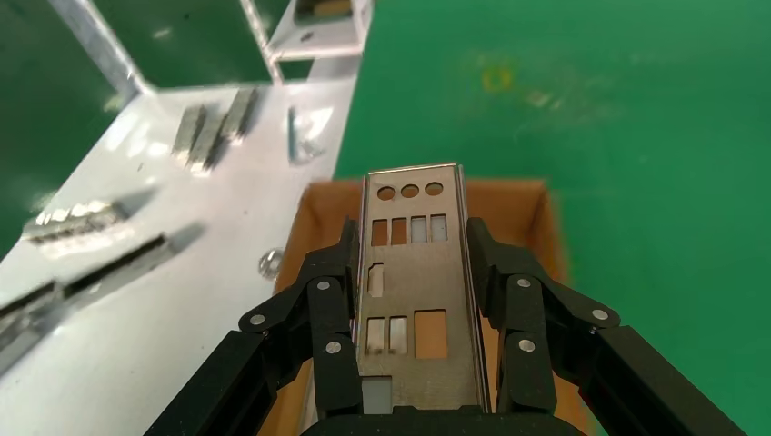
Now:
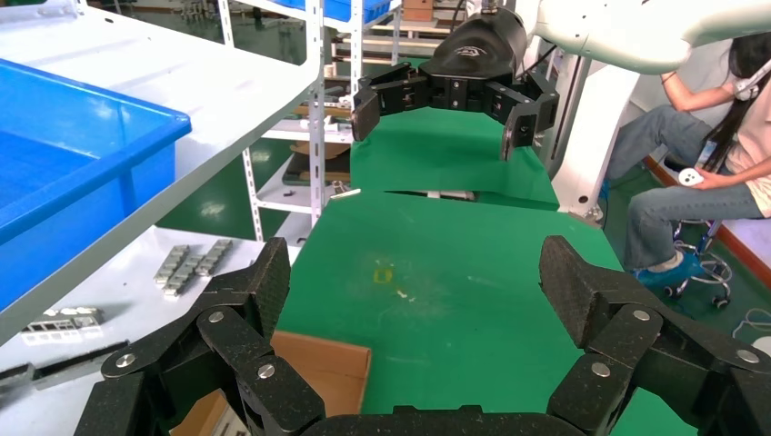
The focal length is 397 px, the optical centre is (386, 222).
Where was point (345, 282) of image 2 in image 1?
[442, 98]
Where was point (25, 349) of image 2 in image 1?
[47, 264]
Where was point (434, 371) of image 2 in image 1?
[634, 201]
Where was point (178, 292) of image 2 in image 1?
[207, 164]
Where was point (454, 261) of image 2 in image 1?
[600, 38]
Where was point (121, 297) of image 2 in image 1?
[140, 183]
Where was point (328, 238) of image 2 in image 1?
[394, 46]
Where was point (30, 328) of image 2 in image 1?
[43, 239]
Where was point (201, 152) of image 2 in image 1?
out of view
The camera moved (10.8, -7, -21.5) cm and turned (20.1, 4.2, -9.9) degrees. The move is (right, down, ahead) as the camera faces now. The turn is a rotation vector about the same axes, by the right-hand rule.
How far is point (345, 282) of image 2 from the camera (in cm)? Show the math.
Match in image 1: (442, 98)
Lens distortion: small
Corrected for the turn = (442, 98) rotated by (-20.1, -4.2, 9.9) degrees = (418, 249)
Disparity in x = 418 − 345 = 73 px
Pixels from centre = 418 − 386 = 32 px
Depth = (focal length × move right − pixels from centre × move ahead) / disparity = (397 × 10.8 − 32 × (-21.5)) / 73 = (4287.6 − (-688)) / 73 = 4975.6 / 73 = 68.2 cm
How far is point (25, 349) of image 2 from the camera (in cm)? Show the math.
Match in image 1: (47, 264)
Lens distortion: small
Corrected for the turn = (47, 264) rotated by (-20.1, -4.2, 9.9) degrees = (-53, 350)
Disparity in x = -53 − 25 = -78 px
Pixels from centre = -53 − 386 = -439 px
Depth = (focal length × move right − pixels from centre × move ahead) / disparity = (397 × 10.8 − (-439) × (-21.5)) / (-78) = (4287.6 − 9438.5) / (-78) = -5150.9 / (-78) = 66.0 cm
